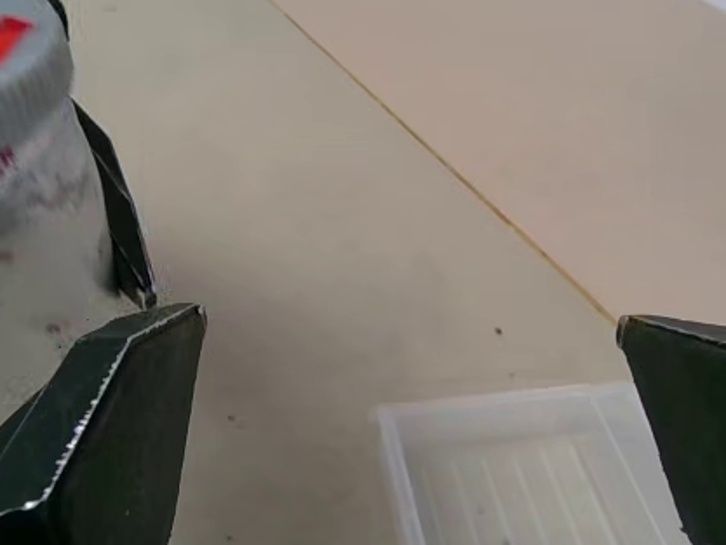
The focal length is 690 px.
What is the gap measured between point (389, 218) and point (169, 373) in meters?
0.275

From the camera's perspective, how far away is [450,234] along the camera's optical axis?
353 millimetres

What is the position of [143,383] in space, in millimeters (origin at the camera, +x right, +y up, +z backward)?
(-24, -12, -76)

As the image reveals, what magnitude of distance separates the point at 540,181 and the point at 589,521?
206 millimetres

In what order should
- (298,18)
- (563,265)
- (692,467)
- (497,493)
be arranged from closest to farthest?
(692,467), (497,493), (563,265), (298,18)

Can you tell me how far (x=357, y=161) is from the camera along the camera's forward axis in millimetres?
390

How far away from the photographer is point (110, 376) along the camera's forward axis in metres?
0.069

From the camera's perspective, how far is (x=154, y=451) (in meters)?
0.079

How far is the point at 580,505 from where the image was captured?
0.250m

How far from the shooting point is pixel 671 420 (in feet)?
0.291

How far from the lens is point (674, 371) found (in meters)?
0.088

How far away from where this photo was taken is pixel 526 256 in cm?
34.6

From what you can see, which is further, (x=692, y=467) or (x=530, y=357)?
(x=530, y=357)

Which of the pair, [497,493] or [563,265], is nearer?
[497,493]

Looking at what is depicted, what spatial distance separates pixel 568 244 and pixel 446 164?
8.7 centimetres

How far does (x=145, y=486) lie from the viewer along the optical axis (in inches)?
2.98

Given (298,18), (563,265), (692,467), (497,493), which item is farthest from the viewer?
(298,18)

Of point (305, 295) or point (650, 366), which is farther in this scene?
point (305, 295)

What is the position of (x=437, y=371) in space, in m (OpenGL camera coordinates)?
(0.031, -0.041, -0.285)

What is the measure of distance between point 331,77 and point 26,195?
0.377 meters

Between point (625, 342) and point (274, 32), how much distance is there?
1.494 feet

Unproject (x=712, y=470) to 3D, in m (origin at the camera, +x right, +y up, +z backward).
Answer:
(0.040, -0.023, -0.079)
